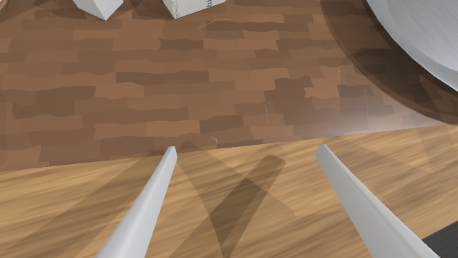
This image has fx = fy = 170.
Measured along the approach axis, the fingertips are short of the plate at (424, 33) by 11.6 cm.
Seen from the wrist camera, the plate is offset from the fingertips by 18.9 cm to the right.
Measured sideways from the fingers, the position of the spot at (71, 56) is 12.2 cm to the left.
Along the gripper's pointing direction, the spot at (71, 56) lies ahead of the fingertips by 4.8 cm.
